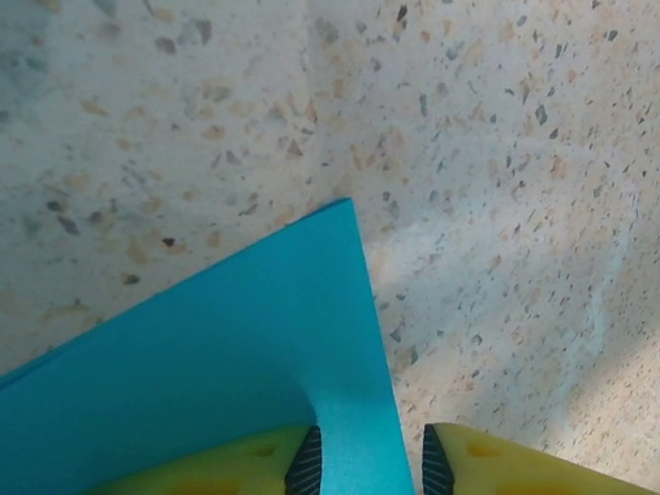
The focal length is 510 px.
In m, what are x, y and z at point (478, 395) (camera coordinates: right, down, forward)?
(0.038, 0.038, 0.127)

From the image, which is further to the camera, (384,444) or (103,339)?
(384,444)

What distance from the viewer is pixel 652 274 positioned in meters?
0.18

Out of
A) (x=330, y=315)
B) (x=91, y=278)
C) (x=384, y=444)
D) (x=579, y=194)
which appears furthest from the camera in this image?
(x=579, y=194)

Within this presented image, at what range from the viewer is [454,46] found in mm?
82

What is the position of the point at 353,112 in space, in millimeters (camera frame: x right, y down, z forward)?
(4, -20, 75)

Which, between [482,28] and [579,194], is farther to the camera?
[579,194]

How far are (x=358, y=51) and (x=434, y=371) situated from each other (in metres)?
0.07

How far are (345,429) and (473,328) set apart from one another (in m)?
0.04

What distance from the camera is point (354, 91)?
0.241ft

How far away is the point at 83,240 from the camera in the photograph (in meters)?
0.06

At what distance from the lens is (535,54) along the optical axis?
95mm

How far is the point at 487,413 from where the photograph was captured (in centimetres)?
13.3

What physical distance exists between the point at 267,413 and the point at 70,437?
0.03 metres

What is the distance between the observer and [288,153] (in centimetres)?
7.0

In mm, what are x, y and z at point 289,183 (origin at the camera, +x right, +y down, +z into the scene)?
(-6, -9, 72)

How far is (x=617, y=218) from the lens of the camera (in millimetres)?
144

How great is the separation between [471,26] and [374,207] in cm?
3.4

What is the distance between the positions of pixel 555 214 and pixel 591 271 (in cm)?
3.6

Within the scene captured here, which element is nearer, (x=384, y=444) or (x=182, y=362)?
(x=182, y=362)

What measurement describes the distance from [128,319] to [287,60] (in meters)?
0.04

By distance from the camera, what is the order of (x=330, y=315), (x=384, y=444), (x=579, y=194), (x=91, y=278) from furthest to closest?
(x=579, y=194) > (x=384, y=444) > (x=330, y=315) > (x=91, y=278)

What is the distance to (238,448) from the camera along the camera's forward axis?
0.08 m
